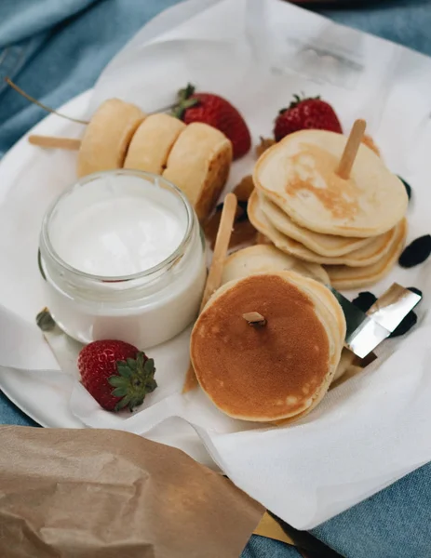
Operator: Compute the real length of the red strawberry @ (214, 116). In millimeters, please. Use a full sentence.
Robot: The estimated length of the red strawberry @ (214, 116) is 44 millimeters.
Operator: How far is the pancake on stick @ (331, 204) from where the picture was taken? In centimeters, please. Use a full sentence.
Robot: In camera coordinates, the pancake on stick @ (331, 204) has a depth of 41.8 centimeters.
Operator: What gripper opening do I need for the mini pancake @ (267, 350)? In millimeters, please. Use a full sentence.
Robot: To fit around the mini pancake @ (267, 350), the fingers should spread 63 millimeters.
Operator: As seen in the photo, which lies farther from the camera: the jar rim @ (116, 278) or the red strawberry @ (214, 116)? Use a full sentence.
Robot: Of the jar rim @ (116, 278) and the red strawberry @ (214, 116), the camera is farther from the red strawberry.
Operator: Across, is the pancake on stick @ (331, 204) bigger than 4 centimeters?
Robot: yes
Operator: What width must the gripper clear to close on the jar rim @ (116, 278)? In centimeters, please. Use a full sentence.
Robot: The width of the jar rim @ (116, 278) is 6.5 centimeters.
